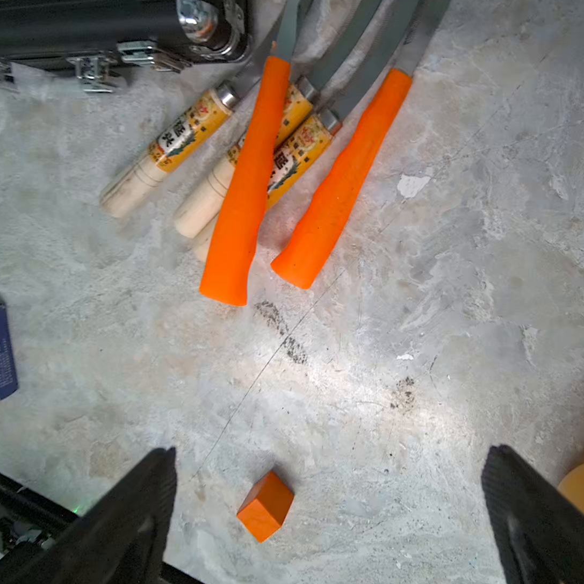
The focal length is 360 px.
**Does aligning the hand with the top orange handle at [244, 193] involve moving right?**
No.

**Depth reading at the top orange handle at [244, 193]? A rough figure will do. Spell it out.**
Twenty-two centimetres.

